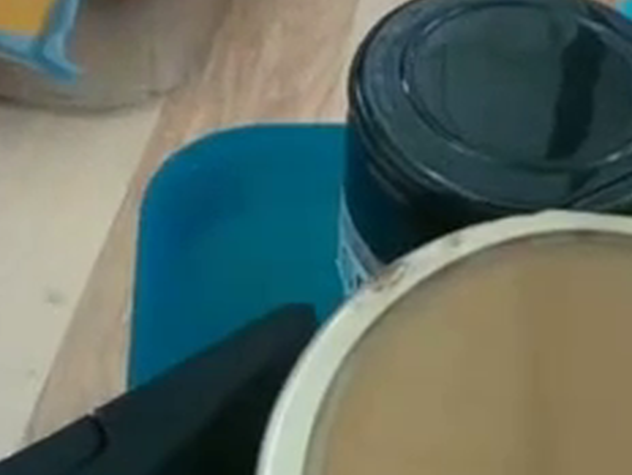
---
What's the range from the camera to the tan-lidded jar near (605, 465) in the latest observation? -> Roughly 2.8 in.
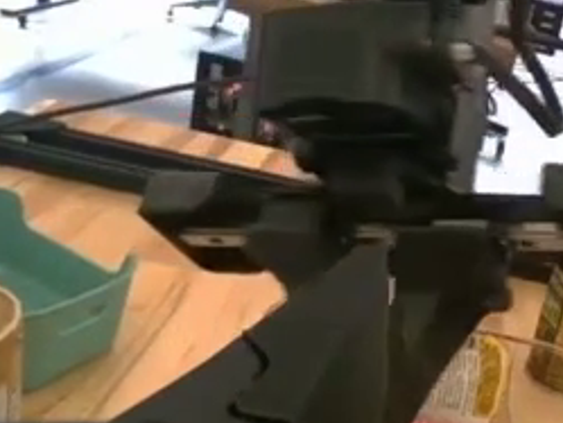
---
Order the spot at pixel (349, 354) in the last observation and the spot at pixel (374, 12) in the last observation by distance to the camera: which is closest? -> The spot at pixel (349, 354) in the last observation.
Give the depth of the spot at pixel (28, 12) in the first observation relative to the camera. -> Roughly 9.3 in.
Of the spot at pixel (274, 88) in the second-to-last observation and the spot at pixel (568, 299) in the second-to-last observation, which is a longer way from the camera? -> The spot at pixel (274, 88) in the second-to-last observation.
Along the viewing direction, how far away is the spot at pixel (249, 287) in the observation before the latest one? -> Roughly 6.5 in.
